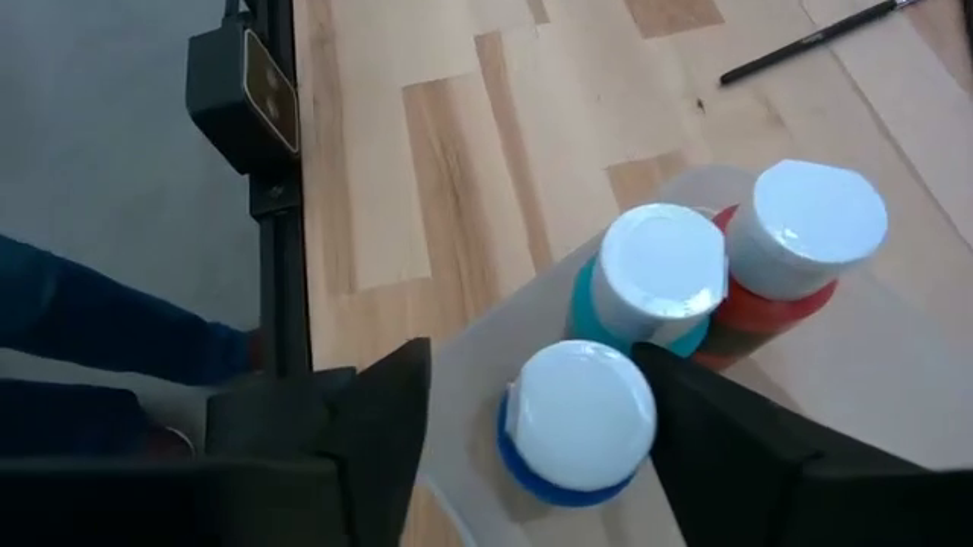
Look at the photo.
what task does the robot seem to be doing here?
grasping or placing a bottle

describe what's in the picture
A dark gripper is around a white-capped blue bottle beside a teal one and a red one on a wooden table, with someone's legs visible off to the left.

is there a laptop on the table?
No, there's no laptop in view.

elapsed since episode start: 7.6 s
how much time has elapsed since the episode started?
7.6 s

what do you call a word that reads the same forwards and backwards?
a palindrome

